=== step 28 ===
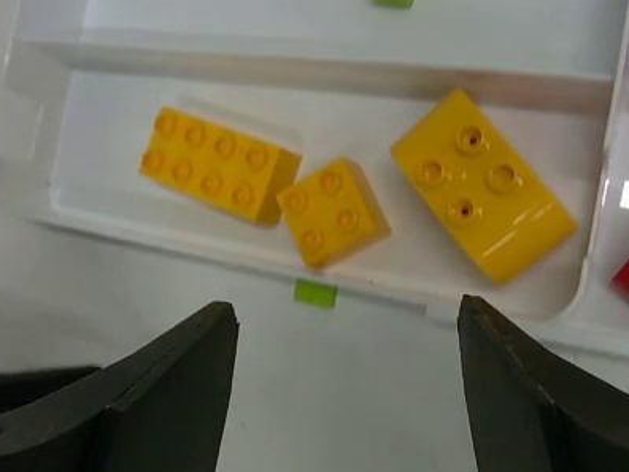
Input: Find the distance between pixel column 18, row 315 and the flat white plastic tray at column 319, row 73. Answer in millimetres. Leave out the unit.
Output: 202
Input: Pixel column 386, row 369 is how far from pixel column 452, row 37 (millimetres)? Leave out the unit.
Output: 132
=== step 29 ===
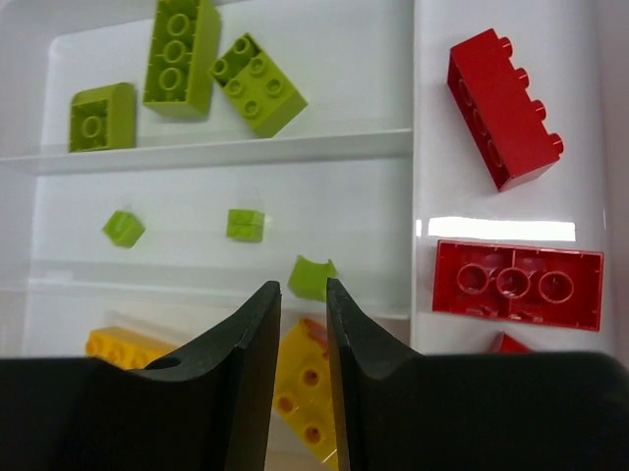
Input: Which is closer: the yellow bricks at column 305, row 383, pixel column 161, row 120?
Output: yellow bricks at column 305, row 383
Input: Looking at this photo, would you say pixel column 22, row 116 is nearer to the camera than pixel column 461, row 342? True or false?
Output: False.
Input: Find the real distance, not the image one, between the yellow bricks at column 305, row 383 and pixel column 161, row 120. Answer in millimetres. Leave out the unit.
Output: 183
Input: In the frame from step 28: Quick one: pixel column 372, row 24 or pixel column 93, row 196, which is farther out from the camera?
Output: pixel column 93, row 196
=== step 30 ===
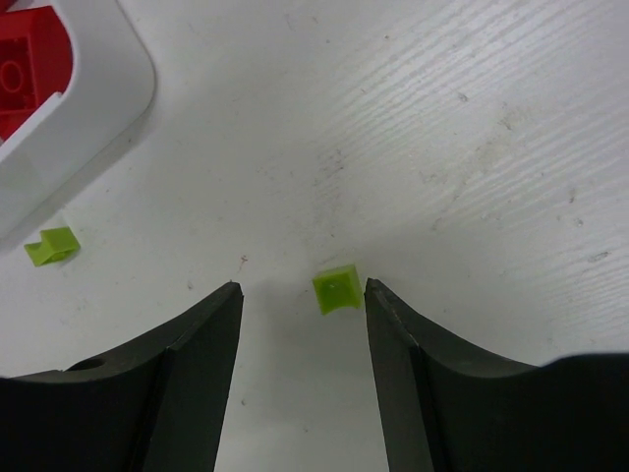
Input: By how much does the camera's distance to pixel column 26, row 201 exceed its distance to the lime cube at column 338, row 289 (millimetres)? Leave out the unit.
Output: 26
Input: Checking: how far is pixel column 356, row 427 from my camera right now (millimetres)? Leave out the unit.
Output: 178
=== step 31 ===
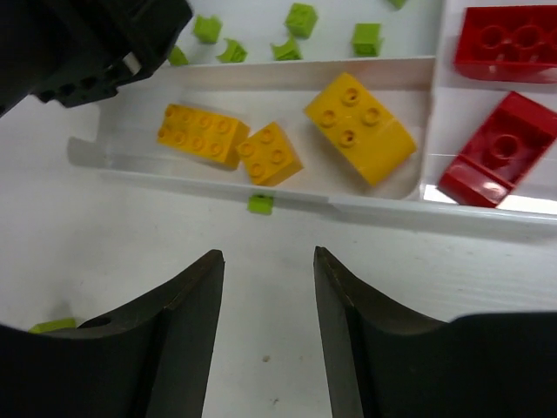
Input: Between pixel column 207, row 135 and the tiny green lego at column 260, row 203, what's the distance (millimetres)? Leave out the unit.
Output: 60
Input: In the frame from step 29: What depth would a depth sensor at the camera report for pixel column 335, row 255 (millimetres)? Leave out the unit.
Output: 204
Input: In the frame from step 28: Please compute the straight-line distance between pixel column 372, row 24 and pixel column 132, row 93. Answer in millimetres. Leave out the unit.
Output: 124
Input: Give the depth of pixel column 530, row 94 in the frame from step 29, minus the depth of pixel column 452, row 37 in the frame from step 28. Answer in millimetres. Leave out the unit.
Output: -56
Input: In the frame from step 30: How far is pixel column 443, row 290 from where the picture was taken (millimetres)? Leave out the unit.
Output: 157
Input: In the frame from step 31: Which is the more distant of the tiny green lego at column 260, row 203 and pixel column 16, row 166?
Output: pixel column 16, row 166
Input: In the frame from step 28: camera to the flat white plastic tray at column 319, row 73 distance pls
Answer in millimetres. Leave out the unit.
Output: 246
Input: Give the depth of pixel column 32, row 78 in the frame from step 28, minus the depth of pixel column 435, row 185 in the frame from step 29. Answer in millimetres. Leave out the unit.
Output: 114
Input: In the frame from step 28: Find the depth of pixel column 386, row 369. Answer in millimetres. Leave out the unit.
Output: 244
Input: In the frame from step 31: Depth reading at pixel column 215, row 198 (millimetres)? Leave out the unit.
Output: 256
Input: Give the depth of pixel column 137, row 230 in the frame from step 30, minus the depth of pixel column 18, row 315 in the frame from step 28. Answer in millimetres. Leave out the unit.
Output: -138
